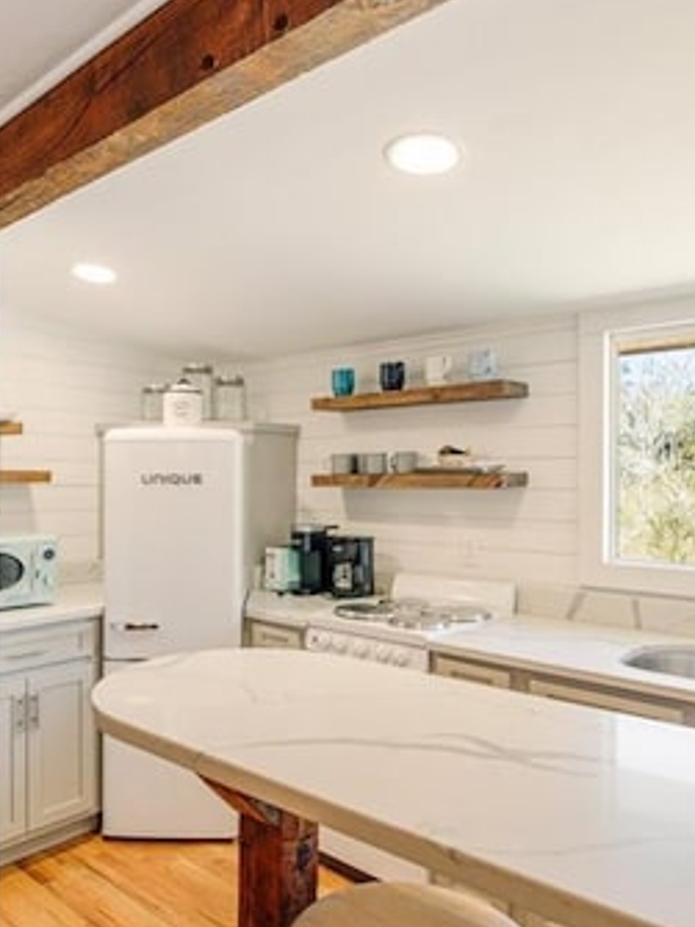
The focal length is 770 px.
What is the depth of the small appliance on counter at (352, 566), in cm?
349.8
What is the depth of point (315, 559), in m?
3.561
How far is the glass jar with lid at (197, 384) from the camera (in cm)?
393.4
